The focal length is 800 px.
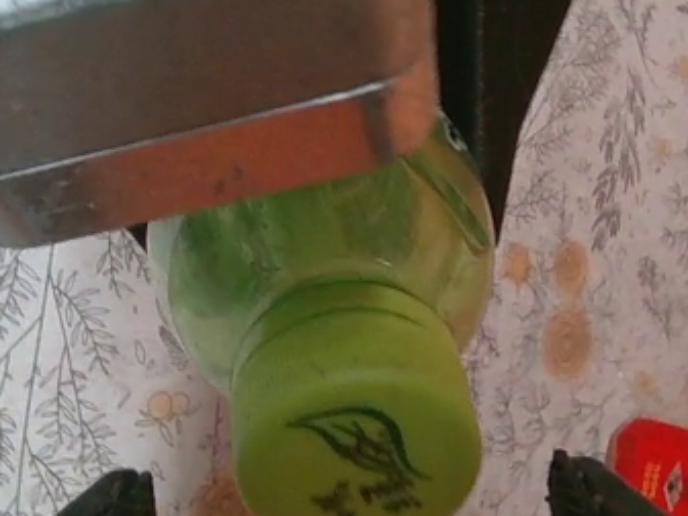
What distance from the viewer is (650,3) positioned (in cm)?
46.5

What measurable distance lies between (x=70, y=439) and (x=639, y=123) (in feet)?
1.146

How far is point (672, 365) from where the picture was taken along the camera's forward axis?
472 millimetres

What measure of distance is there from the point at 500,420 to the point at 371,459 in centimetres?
31.7

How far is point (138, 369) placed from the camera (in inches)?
11.70

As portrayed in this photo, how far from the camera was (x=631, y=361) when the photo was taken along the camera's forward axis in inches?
17.80

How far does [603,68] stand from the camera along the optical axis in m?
0.442

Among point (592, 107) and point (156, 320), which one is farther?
point (592, 107)

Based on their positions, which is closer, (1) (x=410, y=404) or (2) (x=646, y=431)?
(1) (x=410, y=404)

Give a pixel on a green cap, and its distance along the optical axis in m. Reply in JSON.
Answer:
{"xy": [353, 439], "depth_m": 0.093}

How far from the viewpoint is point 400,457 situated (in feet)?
0.307

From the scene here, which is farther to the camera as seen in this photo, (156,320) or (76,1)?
(156,320)

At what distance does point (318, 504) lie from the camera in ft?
0.316

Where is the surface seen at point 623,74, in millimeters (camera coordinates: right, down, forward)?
(159, -104, 450)

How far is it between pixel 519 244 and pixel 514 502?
129 mm

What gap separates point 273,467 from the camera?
0.305 feet

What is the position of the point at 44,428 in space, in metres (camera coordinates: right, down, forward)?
(-0.105, 0.060, 0.279)

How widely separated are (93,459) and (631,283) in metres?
0.308
